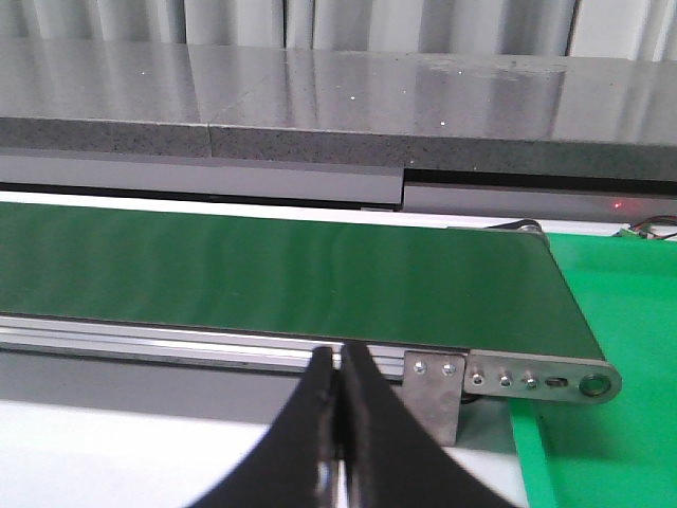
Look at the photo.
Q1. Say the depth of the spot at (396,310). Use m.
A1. About 0.322 m

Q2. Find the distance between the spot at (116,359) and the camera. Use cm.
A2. About 39.1 cm

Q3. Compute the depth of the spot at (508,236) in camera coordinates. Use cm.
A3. About 40.9 cm

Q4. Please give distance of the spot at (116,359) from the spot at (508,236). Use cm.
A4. About 31.4 cm

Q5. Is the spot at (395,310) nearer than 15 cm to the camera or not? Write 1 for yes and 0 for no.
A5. 0

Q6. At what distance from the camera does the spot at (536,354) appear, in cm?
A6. About 28.4 cm

